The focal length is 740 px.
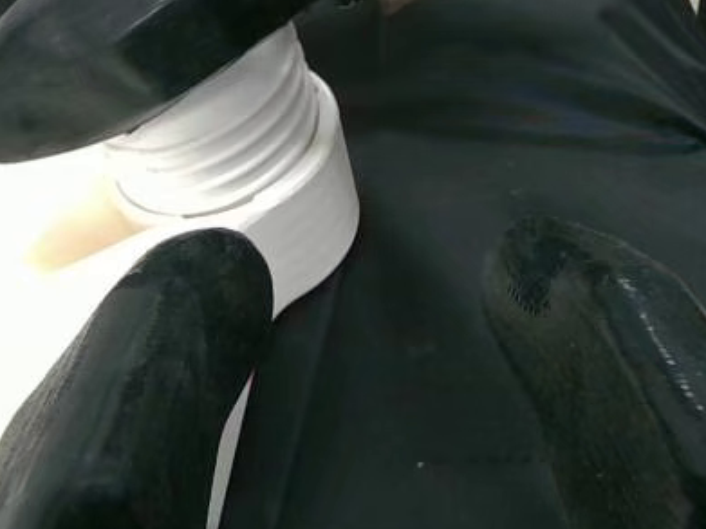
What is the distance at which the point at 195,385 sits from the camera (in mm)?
72

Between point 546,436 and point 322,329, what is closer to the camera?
point 546,436

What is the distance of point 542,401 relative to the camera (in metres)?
0.088

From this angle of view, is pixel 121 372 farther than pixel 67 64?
No

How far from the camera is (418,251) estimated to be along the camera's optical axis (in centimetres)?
16.5

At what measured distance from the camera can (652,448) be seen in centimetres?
6.3

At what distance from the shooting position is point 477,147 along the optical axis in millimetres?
179

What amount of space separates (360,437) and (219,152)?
0.195ft

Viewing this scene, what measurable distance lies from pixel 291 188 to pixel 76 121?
0.045m

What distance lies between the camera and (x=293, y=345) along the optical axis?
158 millimetres

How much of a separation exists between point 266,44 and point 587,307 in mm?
69

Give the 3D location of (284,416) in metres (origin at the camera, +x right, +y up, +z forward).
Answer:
(-0.014, -0.030, 0.149)

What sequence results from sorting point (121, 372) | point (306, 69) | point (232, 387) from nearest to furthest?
point (121, 372), point (232, 387), point (306, 69)

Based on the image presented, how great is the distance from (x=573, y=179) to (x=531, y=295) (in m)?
0.091

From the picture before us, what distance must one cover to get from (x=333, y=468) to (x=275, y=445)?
1.3 centimetres

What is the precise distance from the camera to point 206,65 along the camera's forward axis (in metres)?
0.098

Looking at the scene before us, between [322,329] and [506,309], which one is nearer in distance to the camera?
[506,309]

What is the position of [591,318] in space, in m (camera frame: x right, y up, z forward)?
(0.023, -0.005, 0.073)

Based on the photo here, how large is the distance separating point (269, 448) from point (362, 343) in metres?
0.028

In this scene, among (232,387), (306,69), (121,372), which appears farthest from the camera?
(306,69)

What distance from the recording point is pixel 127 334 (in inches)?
2.74

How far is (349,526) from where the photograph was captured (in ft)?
0.436

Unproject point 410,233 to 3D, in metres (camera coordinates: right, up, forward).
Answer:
(0.013, 0.007, 0.169)
